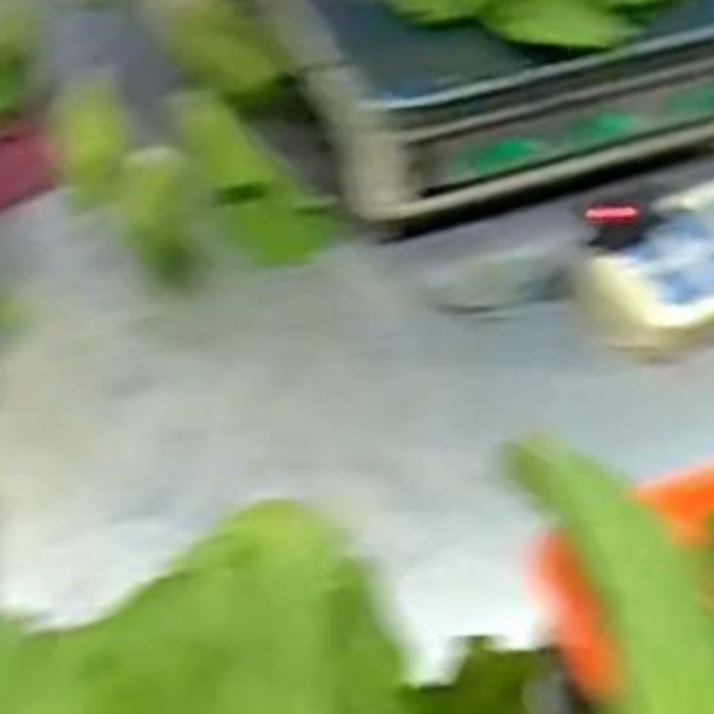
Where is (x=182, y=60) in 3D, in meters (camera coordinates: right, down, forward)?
(-0.117, -0.200, 0.885)

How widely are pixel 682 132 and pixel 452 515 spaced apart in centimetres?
35.5

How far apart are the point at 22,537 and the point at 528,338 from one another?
1.065 feet

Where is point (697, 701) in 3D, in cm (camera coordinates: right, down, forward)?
(12.8, 12.9, 45.8)

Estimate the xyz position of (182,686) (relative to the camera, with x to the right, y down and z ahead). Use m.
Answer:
(-0.077, 0.145, 0.554)

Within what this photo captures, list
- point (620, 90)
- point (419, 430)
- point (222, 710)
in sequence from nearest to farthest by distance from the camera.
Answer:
point (222, 710), point (419, 430), point (620, 90)

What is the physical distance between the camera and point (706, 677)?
1.511ft

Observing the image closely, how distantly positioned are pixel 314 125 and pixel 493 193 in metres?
0.14

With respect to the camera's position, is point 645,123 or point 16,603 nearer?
point 16,603

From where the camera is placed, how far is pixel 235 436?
0.73 m

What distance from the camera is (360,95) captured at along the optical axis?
31.06 inches

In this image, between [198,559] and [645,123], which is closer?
[198,559]

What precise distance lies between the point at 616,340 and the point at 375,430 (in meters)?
0.17

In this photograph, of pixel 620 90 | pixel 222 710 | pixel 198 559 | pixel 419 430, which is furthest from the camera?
pixel 620 90

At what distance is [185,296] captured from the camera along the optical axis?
2.644ft

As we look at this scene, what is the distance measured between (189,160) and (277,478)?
0.781ft

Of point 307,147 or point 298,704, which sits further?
point 307,147

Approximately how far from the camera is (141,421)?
73.7 cm

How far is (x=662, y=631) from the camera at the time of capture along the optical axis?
46.7 centimetres

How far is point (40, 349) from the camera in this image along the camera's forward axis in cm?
76.4

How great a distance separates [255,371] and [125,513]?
0.12 m

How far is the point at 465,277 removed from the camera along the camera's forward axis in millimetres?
820

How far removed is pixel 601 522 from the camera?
488 mm
